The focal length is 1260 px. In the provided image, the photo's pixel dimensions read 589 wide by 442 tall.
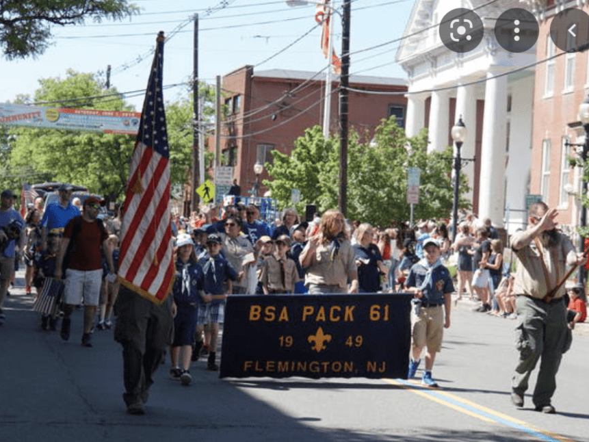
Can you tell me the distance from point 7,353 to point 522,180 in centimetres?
3452

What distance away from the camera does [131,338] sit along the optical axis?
34.2ft

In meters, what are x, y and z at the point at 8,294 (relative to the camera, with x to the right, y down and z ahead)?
(-5.73, 1.47, 25.21)

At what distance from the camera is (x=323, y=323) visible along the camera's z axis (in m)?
13.2

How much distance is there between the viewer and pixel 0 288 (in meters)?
19.1

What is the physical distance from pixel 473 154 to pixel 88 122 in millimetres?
25247

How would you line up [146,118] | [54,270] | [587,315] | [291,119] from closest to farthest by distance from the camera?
[146,118], [54,270], [587,315], [291,119]

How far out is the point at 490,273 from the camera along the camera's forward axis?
26575 mm

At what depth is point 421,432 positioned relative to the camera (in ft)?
32.5

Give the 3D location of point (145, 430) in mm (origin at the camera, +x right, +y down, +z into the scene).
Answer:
(-1134, 1595, 9557)

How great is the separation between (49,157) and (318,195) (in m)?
31.5

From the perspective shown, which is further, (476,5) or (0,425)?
(476,5)

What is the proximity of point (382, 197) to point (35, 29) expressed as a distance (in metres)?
20.4

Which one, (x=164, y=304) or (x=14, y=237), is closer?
(x=164, y=304)

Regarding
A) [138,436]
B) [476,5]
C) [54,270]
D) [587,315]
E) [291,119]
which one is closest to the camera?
[138,436]

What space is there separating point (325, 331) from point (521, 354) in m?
2.48

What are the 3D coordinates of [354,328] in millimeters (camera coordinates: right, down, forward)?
(637, 1134, 13284)

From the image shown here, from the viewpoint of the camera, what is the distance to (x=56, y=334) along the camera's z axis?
1731 centimetres

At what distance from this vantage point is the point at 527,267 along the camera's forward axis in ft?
37.6

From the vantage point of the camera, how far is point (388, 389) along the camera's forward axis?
12852 millimetres

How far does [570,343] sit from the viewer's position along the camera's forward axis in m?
11.5

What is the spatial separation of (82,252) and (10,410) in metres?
5.73

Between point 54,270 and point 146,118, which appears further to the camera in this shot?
point 54,270
